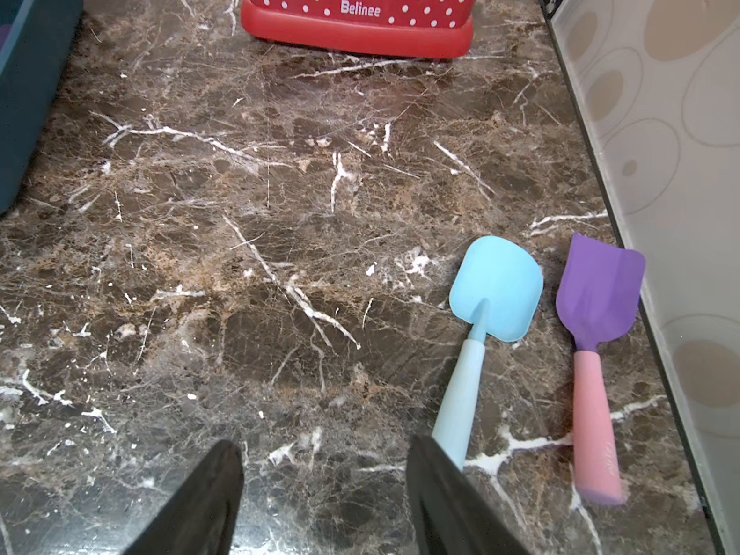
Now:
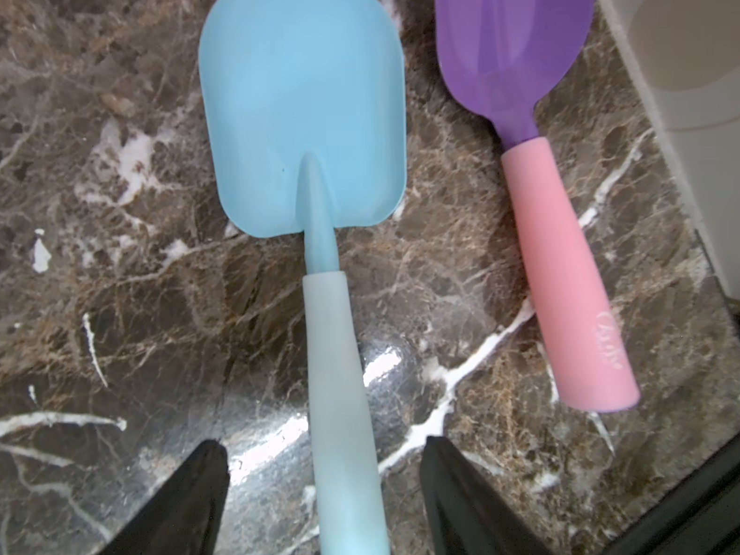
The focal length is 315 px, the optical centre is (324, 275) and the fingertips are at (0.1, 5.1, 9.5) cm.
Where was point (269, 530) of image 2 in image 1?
[387, 447]
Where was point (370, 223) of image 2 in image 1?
[501, 339]
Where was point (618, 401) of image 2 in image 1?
[608, 493]
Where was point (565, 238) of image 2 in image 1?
[598, 402]
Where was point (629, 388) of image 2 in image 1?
[617, 490]
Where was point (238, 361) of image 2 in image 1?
[416, 356]
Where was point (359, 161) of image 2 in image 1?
[509, 313]
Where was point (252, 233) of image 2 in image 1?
[453, 311]
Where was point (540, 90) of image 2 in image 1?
[602, 338]
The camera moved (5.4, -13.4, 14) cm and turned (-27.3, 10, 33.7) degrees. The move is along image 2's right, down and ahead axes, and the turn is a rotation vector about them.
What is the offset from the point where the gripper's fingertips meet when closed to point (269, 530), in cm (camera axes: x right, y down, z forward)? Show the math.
Same point in image 1: (387, 447)
Lens distortion: small
Corrected for the turn = (387, 447) rotated by (27.3, -10, -33.7) degrees = (363, 248)
Shift in y = 248 - 530 = -282 px
Pixels from centre = 248 - 275 = -27 px
Depth = (focal length * move down - pixels from centre * move ahead) / shift = (315 * (-13.4) - (-27) * 14) / (-282) = (-4221 - (-378)) / (-282) = -3843 / (-282) = 13.6 cm
Right of the camera ≈ -2.4 cm
Down from the camera ≈ 10.3 cm
From the fingertips = (right, down, depth) - fingertips = (-2.4, 10.3, 13.6) - (0.1, 5.1, 9.5) = (-2.5, 5.2, 4.1) cm
Between the fingers? no
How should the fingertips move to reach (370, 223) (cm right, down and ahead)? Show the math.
Same point in image 1: (501, 339)
Lens distortion: small, but non-square pixels can throw off triangulation
Estimated depth ≈ 12.6 cm
Right of the camera ≈ 1.8 cm
Down from the camera ≈ -1.9 cm
From the fingertips = (right, down, depth) - fingertips = (1.8, -1.9, 12.6) - (0.1, 5.1, 9.5) = (1.7, -7.0, 3.1) cm
Between the fingers? no
